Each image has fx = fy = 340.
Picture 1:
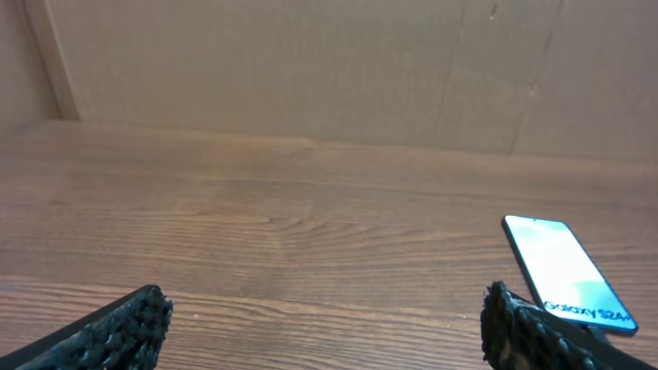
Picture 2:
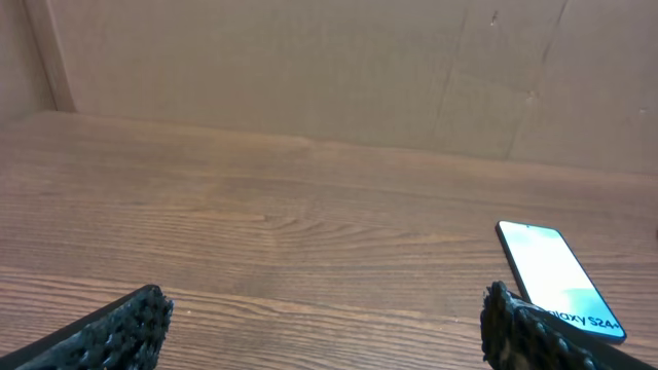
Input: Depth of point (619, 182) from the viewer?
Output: 57.7 cm
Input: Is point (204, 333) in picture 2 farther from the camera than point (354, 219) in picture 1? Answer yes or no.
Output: no
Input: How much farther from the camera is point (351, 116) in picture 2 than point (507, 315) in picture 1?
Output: 52.0 cm
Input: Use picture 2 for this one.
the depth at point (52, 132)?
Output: 55.8 cm
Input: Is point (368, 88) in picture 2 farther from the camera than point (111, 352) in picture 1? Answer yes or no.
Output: yes
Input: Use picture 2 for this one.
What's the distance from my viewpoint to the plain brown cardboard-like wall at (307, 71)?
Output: 57.4 cm
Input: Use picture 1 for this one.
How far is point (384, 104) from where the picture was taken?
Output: 59.2 cm
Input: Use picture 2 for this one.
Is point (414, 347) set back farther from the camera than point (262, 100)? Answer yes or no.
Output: no
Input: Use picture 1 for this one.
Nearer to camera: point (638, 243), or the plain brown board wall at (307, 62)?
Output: point (638, 243)
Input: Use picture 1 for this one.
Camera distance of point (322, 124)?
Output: 61.7 cm
